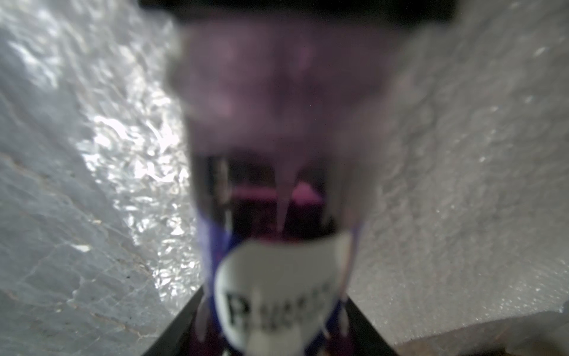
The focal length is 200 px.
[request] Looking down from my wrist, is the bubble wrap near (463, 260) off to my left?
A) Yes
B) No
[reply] B
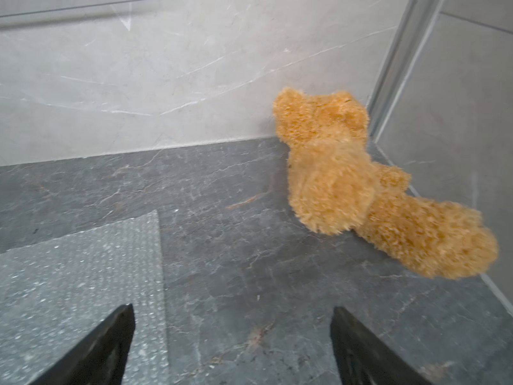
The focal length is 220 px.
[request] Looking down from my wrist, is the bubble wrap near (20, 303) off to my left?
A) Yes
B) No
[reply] A
